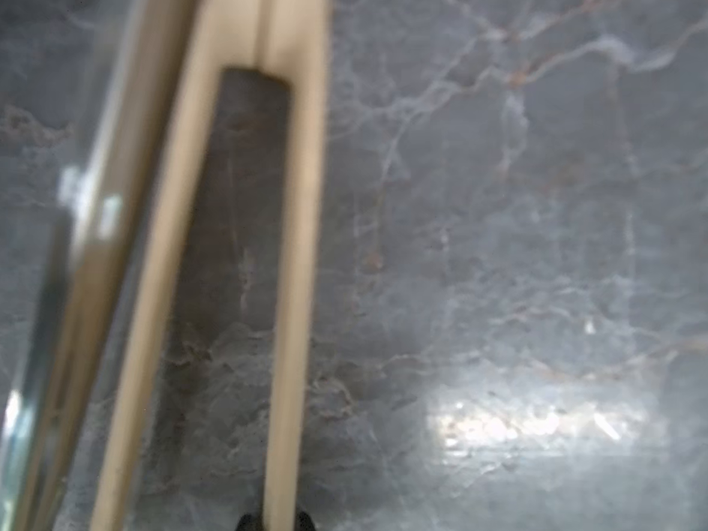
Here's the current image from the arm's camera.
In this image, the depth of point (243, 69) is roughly 0.073 m.
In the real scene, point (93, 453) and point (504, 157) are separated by 0.108 m, point to point.
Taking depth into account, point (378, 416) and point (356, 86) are 0.062 m apart.
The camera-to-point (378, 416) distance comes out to 0.089 m.
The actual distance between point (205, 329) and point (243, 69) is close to 0.048 m.
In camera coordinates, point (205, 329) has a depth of 0.082 m.
